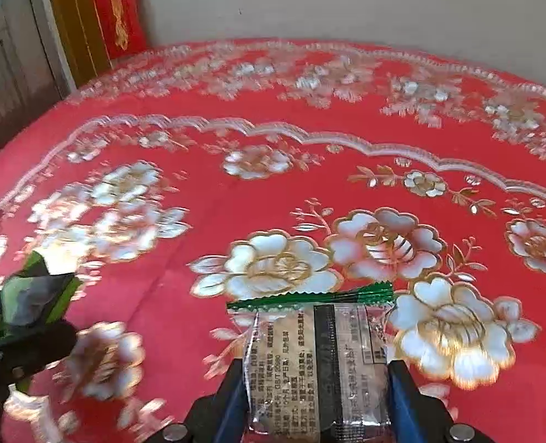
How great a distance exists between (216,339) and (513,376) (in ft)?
0.45

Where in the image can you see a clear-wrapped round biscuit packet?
(289, 347)

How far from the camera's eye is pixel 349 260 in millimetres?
169

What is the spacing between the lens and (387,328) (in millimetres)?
138

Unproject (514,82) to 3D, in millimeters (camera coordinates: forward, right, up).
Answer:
(351, 317, 211)

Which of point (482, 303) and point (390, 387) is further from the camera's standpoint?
point (482, 303)

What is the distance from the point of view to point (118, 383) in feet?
0.45

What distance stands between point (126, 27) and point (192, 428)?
80.6 cm

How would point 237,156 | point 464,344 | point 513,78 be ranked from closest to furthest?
point 464,344 < point 237,156 < point 513,78

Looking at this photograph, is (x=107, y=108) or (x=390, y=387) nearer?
(x=390, y=387)

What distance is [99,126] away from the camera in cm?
35.9

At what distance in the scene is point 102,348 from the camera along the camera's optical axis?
0.15 metres

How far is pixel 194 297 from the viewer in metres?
0.17

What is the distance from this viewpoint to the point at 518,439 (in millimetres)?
88

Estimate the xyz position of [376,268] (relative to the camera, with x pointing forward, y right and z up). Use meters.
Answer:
(0.163, 0.051, -0.023)

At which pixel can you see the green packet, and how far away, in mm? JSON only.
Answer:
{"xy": [38, 292], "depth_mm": 126}

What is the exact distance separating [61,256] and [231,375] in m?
0.18

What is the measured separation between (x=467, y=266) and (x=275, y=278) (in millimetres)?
101

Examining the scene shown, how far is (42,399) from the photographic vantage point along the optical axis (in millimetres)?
132
